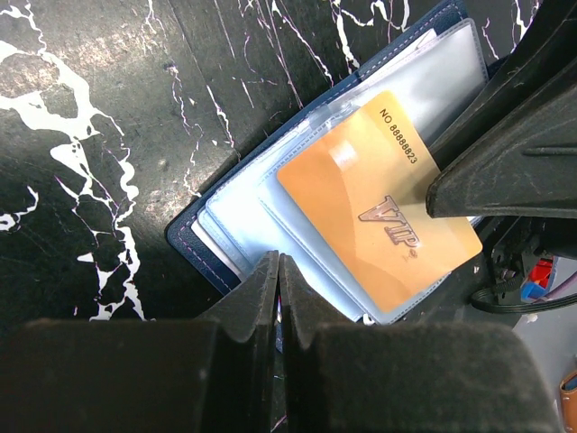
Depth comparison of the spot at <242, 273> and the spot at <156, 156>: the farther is the spot at <242, 273>.
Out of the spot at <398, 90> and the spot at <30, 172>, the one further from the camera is the spot at <398, 90>.
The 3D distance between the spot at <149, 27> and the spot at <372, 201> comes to 10 cm.
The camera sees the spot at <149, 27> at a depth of 12 cm.
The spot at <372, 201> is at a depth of 14 cm.
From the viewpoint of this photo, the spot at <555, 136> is 12 cm away.
